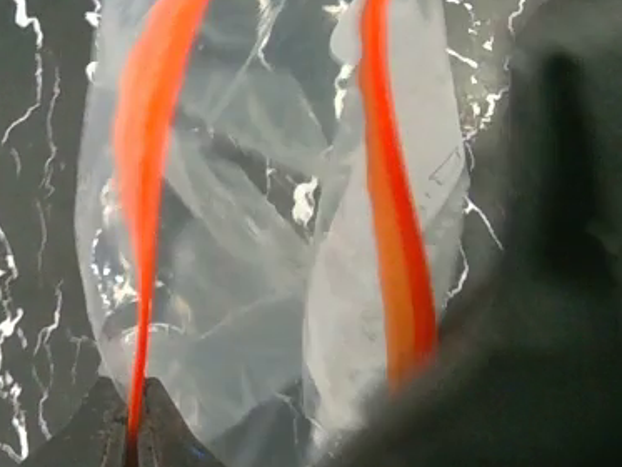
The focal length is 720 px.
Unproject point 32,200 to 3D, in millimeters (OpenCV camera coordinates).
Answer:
(-164, -21, 409)

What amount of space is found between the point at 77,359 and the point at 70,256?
0.061 meters

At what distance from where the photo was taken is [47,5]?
40.7cm

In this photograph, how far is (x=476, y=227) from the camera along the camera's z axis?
0.365 meters

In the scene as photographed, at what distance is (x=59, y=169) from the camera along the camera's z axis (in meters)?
0.405

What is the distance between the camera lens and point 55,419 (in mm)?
406

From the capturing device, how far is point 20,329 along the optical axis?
41.0 cm

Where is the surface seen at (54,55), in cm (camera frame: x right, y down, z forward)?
(-14.7, -10.4, 40.6)

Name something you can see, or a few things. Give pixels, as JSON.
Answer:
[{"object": "clear zip-top bag", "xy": [232, 215]}, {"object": "red-orange zipper", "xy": [149, 99]}]

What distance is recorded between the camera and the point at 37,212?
1.340ft

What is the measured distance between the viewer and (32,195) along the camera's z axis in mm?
409

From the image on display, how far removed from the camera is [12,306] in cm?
41.1
